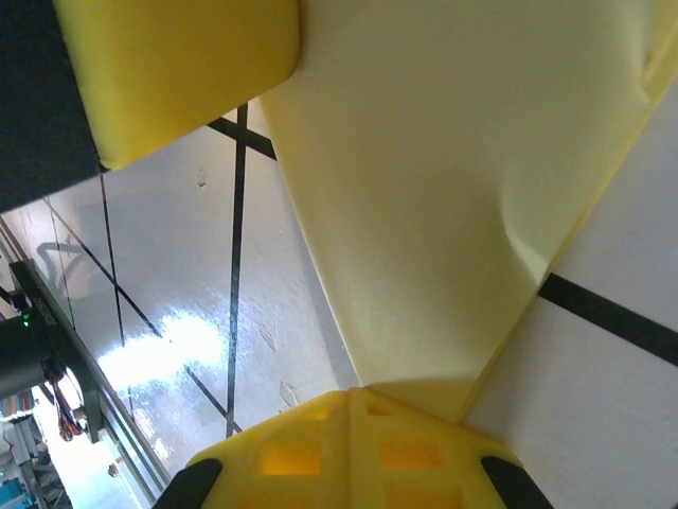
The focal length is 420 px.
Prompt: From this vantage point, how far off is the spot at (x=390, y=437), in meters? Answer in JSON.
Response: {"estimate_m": 0.070}

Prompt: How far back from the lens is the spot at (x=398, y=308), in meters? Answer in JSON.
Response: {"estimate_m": 0.077}

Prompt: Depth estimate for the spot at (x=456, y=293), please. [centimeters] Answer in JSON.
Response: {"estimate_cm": 6.8}

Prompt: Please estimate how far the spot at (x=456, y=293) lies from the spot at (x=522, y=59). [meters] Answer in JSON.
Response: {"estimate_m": 0.035}

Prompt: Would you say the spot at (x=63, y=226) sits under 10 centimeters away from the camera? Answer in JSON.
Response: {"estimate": false}

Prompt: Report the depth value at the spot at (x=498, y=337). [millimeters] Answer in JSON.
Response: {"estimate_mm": 65}

